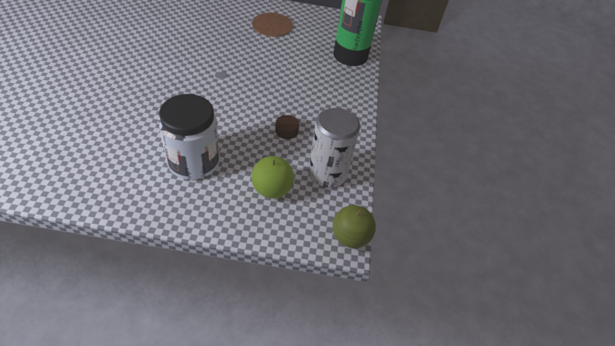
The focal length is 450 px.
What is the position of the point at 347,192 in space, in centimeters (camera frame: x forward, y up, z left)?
(73.1, -3.2, -6.5)

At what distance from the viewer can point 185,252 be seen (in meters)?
1.561

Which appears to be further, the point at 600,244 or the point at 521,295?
the point at 600,244

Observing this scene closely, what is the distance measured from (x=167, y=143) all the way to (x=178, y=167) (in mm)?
46

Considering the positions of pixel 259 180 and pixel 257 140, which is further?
pixel 257 140

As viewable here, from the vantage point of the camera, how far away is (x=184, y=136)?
0.641m

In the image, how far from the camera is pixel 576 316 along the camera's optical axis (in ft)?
5.098

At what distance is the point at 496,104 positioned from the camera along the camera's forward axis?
225.3 centimetres

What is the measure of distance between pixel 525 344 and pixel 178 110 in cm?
138.4

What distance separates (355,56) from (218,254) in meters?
0.506

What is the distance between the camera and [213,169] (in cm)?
71.9

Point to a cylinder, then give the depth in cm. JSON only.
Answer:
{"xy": [287, 127], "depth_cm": 78.2}

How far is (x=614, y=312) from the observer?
62.22 inches

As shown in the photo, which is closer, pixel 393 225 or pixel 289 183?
pixel 289 183

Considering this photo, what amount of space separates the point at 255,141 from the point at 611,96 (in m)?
2.372

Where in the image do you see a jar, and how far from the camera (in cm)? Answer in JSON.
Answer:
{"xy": [189, 136], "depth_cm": 64.2}

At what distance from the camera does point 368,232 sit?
63.0 cm

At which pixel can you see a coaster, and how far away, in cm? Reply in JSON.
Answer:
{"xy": [272, 24], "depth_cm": 101.0}

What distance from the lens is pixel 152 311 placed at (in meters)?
1.420

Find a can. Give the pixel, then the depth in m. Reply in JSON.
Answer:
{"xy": [333, 147], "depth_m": 0.655}

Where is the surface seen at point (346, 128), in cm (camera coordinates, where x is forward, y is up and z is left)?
(65.0, 6.4, -5.7)
